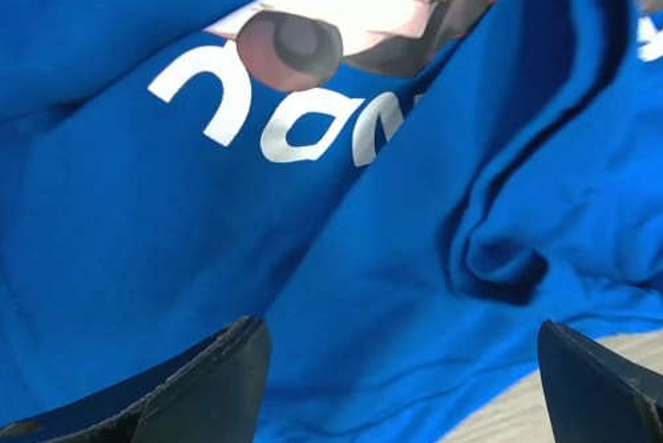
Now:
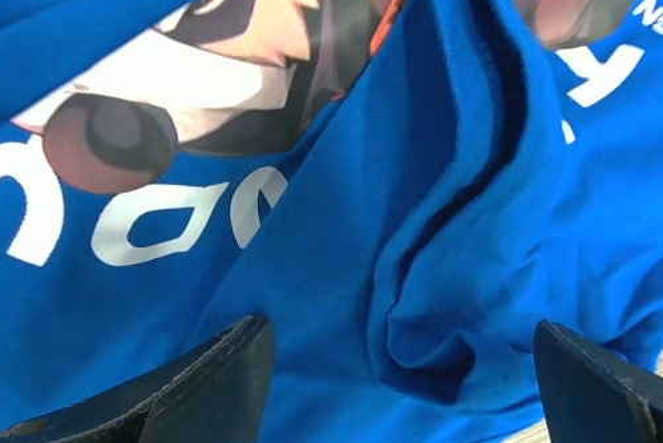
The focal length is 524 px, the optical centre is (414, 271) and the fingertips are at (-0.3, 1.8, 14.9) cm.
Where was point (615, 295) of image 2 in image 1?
[647, 243]
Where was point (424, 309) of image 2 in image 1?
[501, 231]
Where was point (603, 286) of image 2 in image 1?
[638, 234]
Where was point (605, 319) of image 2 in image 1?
[638, 262]
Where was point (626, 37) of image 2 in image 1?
out of view
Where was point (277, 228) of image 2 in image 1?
[395, 148]
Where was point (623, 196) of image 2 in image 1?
[661, 153]
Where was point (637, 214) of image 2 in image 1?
out of view
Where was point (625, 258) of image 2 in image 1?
[656, 211]
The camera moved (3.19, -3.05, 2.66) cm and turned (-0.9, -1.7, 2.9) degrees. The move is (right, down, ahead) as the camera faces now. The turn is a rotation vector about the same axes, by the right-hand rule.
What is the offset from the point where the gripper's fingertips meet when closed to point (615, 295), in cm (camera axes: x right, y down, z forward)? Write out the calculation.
Match in image 1: (647, 243)
Lens distortion: small
With the camera's turn undone = (647, 243) rotated by (0.9, 1.7, -2.9) degrees = (664, 222)
Disparity in y = 222 - 295 = -73 px
Pixels from centre = 222 - 271 = -49 px
Depth = (focal length * move down - pixels from centre * move ahead) / disparity = (524 * (-3.05) - (-49) * 2.66) / (-73) = (-1598.2 - (-130.34)) / (-73) = -1467.86 / (-73) = 20.1 cm
Right of the camera = (x - centre x) * depth / focal length = (615 - 414) * 20.1 / 524 = 7.7 cm
Down from the camera = (y - centre y) * depth / focal length = (295 - 271) * 20.1 / 524 = 0.9 cm
Offset = (right, down, depth) - fingertips = (7.7, 0.9, 20.1) - (-0.3, 1.8, 14.9) = (8.0, -0.9, 5.2) cm
If I closed now, would that point be between the fingertips? no
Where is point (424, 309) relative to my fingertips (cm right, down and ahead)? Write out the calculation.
Match in image 1: (501, 231)
Lens distortion: small
With the camera's turn undone = (501, 231) rotated by (0.9, 1.7, -2.9) degrees = (515, 218)
Disparity in x = 515 - 424 = 91 px
Pixels from centre = 515 - 414 = 101 px
Depth = (focal length * move right - pixels from centre * move ahead) / disparity = (524 * 3.19 - 101 * 2.66) / 91 = (1671.56 - 268.66) / 91 = 1402.9 / 91 = 15.4 cm
Right of the camera = (x - centre x) * depth / focal length = (424 - 414) * 15.4 / 524 = 0.3 cm
Down from the camera = (y - centre y) * depth / focal length = (309 - 271) * 15.4 / 524 = 1.1 cm
Offset = (right, down, depth) - fingertips = (0.3, 1.1, 15.4) - (-0.3, 1.8, 14.9) = (0.6, -0.7, 0.5) cm
If I closed now, would that point be between the fingertips? maybe
